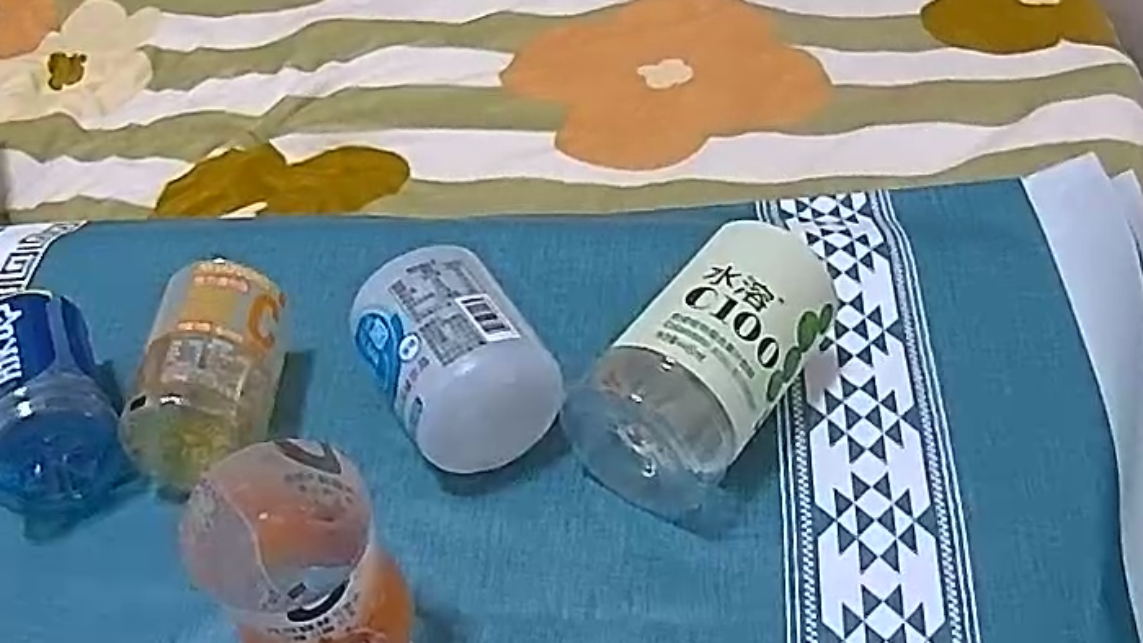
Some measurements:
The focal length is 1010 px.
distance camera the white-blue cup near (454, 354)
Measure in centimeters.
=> Approx. 35.8cm.
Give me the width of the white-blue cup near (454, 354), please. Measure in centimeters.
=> Approx. 5.8cm.
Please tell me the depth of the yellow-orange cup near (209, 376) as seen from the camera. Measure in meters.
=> Approx. 0.367m.
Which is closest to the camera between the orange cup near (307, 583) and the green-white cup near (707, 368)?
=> The orange cup.
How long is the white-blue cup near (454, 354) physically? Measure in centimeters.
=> Approx. 9.3cm.
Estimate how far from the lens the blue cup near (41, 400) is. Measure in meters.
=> Approx. 0.356m.
